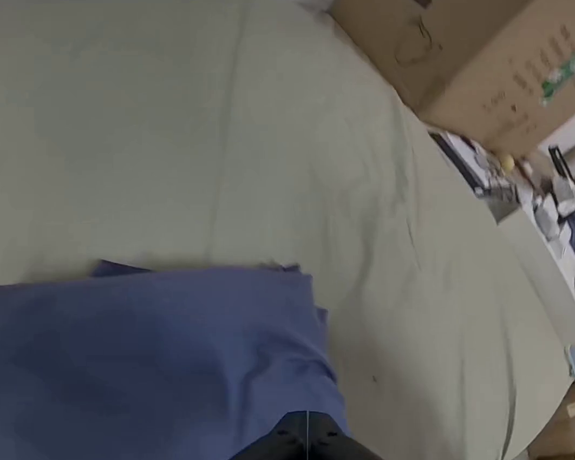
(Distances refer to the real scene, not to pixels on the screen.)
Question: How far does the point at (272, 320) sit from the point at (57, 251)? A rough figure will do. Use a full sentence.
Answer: The distance of the point at (57, 251) from the point at (272, 320) is about 0.16 m.

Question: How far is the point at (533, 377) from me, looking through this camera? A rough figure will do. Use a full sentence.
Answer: The camera is separated from the point at (533, 377) by 0.30 m.

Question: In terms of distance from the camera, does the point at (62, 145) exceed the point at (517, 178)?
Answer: no

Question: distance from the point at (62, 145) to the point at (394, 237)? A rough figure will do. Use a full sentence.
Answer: A straight line from the point at (62, 145) to the point at (394, 237) would be 0.34 m long.

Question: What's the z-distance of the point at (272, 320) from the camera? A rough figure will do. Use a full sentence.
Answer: From the viewpoint of this photo, the point at (272, 320) is 0.21 m away.

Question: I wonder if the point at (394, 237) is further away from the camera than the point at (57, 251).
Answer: yes

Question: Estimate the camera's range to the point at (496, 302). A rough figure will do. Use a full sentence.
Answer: The point at (496, 302) appears at a camera distance of 0.35 m.

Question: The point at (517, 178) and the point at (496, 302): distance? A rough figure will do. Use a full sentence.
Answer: The 3D distance between the point at (517, 178) and the point at (496, 302) comes to 0.56 m.

